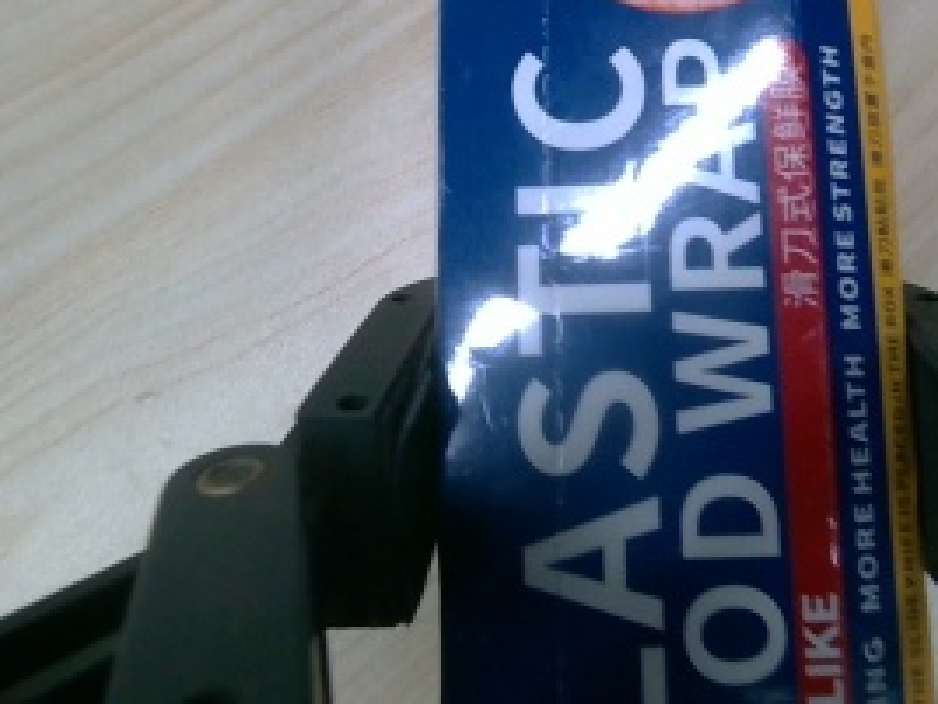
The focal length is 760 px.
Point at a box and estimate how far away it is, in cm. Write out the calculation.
Location: (680, 523)
Opposite edges: (442, 285), (897, 281)
Apparent span = √((897 − 442)² + (285 − 281)²) = 455 px
Physical span ≈ 4.3 cm
Depth = focal length × physical span ÷ apparent span = 760 × 4.3 ÷ 455 = 7.2 cm
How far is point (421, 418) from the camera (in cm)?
7.2
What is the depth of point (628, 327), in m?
0.070
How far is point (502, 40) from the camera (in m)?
0.073
